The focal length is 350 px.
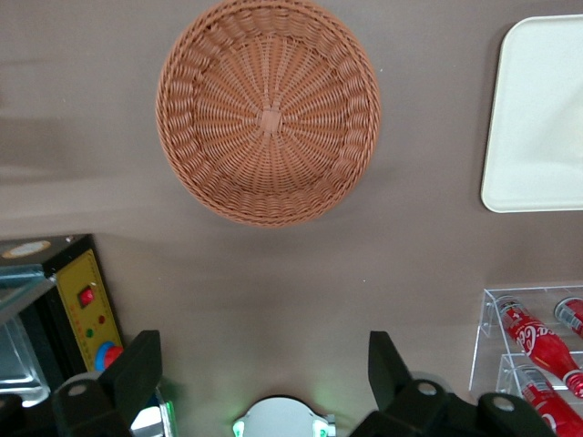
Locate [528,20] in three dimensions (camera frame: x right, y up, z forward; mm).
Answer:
(305, 264, 458)

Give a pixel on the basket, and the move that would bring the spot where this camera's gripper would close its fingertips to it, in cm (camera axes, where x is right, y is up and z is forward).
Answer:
[268, 111], offset (-2.4, 21.0, 33.5)

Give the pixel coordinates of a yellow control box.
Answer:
(86, 304)

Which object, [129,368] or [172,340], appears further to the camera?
[172,340]

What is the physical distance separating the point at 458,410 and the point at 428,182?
47.9cm

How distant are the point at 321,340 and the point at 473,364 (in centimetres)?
28.6

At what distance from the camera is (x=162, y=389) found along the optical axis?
2.246 feet

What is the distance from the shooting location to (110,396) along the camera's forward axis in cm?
11.1

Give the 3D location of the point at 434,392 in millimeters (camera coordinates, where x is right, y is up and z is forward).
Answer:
(40, -49, 101)

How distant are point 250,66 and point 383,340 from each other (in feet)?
1.450

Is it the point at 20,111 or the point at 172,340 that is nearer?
the point at 20,111

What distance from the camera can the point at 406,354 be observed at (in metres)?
0.644

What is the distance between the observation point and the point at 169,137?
1.556ft

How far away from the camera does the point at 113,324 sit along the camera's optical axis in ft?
2.014

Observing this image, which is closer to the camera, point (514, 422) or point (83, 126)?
point (514, 422)

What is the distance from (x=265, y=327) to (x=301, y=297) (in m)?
0.090

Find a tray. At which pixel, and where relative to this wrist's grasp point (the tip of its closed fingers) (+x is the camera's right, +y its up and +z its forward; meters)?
(537,118), offset (0.360, 0.202, 0.338)

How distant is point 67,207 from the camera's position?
0.565 meters

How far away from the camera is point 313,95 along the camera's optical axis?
0.489m

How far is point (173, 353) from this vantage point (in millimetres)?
656
